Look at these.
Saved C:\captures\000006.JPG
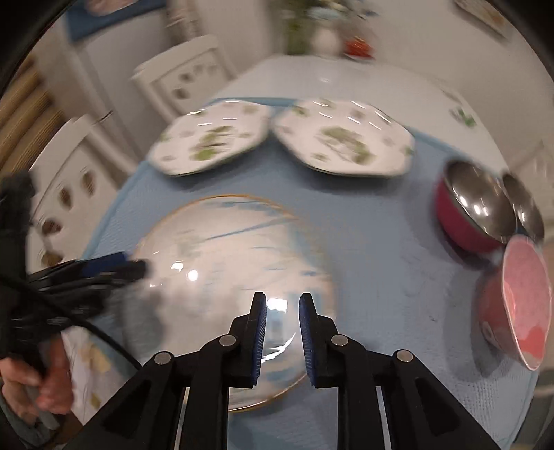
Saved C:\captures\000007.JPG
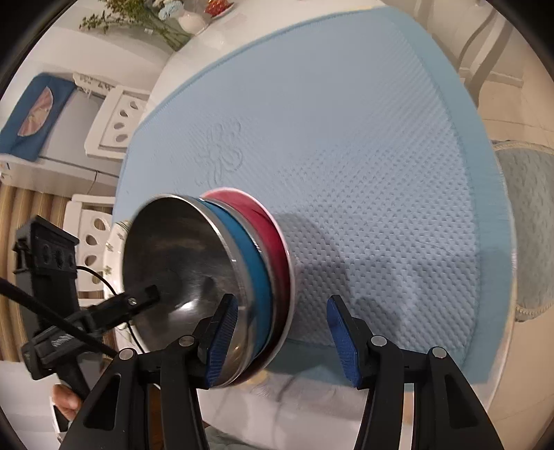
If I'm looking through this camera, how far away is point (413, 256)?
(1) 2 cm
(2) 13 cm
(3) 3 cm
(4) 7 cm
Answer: 2
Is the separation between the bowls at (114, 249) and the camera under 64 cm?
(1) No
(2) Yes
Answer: 2
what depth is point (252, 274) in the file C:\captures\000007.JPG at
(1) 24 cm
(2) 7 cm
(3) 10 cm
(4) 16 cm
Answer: 3
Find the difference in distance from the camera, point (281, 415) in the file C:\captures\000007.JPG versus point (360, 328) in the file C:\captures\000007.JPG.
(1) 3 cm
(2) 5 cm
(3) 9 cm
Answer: 3
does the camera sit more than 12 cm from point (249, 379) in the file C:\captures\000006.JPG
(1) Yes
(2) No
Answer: 2
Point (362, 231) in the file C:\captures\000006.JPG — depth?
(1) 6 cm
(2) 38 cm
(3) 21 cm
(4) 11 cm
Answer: 3
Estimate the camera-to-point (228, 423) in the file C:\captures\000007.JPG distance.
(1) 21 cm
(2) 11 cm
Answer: 1
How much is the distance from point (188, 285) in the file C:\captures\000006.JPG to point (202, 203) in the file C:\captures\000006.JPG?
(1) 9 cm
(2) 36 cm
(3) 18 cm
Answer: 1
